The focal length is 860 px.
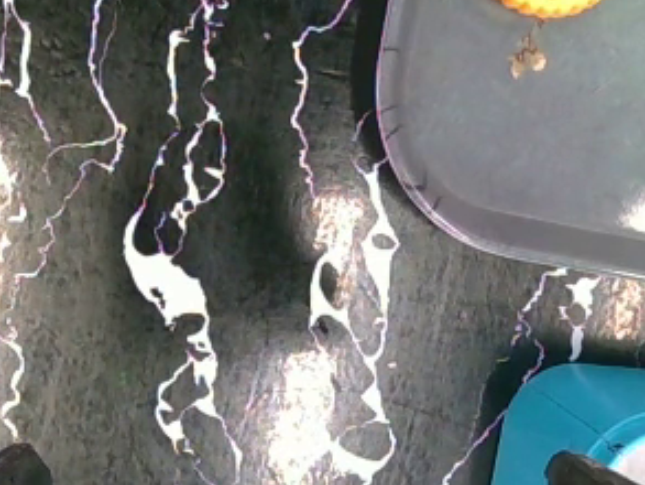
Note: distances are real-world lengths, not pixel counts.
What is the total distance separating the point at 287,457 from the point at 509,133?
116 mm

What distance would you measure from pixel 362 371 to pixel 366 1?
10.5 cm

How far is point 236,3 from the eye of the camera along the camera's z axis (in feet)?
0.788

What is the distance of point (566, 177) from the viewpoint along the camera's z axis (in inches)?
10.11

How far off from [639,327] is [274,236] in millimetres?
120

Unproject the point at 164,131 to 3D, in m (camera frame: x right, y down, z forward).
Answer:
(-0.043, -0.030, 0.241)

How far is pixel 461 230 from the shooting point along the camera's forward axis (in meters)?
0.240

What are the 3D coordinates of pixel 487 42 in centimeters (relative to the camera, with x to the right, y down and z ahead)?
(4.6, -5.5, 24.8)

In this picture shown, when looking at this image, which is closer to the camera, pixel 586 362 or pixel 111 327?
pixel 111 327

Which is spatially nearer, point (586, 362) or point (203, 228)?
point (203, 228)

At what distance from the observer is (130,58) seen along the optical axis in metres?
0.237

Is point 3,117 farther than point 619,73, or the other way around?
point 619,73

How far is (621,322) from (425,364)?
0.212ft

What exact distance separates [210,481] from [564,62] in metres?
0.160

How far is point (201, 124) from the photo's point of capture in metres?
0.242

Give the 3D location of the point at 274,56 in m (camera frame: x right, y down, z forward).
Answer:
(-0.013, -0.050, 0.243)

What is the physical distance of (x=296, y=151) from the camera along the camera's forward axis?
0.247m

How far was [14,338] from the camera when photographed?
24.0cm

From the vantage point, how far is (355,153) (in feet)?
0.821

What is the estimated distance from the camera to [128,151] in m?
0.240

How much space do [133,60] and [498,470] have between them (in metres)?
0.162
